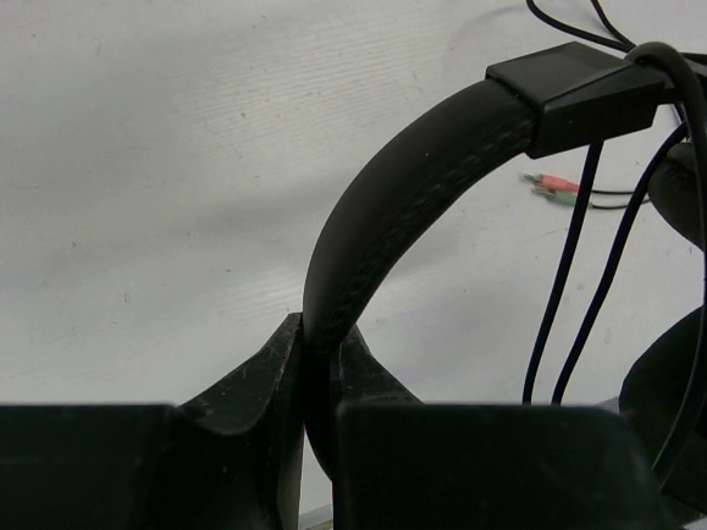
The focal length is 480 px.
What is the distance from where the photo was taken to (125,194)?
0.29 meters

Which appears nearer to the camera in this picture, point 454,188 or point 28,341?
point 454,188

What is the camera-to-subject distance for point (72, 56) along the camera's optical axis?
272 millimetres

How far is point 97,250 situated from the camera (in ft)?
0.97

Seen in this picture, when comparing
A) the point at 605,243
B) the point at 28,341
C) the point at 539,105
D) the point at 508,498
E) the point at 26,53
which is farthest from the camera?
the point at 605,243

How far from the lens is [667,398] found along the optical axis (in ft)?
0.52

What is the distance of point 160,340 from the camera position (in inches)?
12.40

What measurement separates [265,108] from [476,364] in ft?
0.79

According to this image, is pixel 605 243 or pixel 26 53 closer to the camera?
pixel 26 53

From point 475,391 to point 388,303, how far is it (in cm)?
10.5

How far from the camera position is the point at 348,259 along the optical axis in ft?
0.33

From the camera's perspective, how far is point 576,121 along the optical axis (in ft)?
0.29

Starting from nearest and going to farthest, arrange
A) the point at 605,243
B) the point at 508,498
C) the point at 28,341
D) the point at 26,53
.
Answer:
the point at 508,498
the point at 26,53
the point at 28,341
the point at 605,243

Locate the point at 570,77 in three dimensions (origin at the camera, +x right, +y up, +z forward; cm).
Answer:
(4.0, 3.5, 9.0)

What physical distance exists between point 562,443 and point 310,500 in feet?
0.31

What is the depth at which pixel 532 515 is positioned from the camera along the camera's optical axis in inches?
1.13

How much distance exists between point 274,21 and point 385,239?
24.8 centimetres

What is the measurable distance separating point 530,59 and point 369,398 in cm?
7.5

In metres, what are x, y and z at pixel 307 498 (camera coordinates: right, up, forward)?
(-0.011, -0.056, 0.112)

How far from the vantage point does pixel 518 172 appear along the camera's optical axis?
346mm

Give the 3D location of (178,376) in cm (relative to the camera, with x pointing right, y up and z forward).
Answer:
(-11.9, -7.6, 32.2)

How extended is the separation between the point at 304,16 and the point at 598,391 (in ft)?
1.20

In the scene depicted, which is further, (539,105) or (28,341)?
(28,341)
